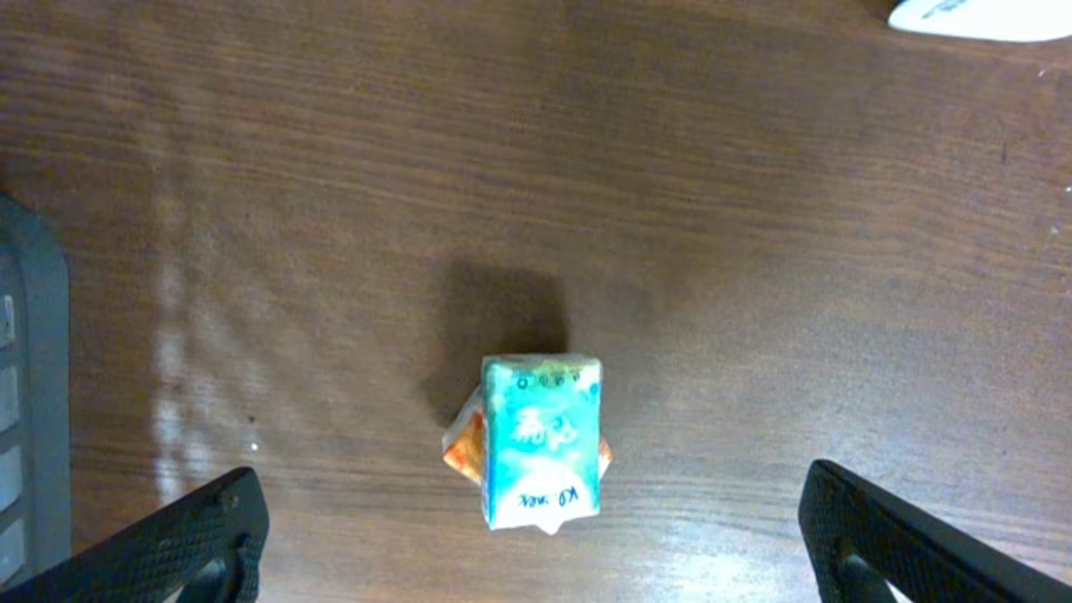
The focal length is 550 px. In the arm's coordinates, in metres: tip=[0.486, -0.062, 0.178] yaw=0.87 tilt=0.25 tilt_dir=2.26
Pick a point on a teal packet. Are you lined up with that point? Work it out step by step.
Teal packet: at (541, 387)
Where the gripper would land: (518, 293)
Offset right in the image ~ 0.009 m
Offset up in the image ~ -0.033 m
Image right, in the arm's axes = (cos(yaw), sin(yaw)) = (cos(0.87), sin(0.87)) = (0.645, 0.764)
Image up, in the arm's axes = (-sin(yaw), cos(yaw)) = (-0.764, 0.645)
Move = offset right * image right + offset up * image up = 0.009 * (0.645, 0.764) + (-0.033) * (-0.764, 0.645) = (0.031, -0.014) m
New position = tip + move = (0.486, -0.062) + (0.031, -0.014) = (0.517, -0.076) m
Distance to move = sqrt(0.031**2 + (-0.014)**2) = 0.034 m
Lined up (within 0.02 m)? 0.034 >= 0.02, so no
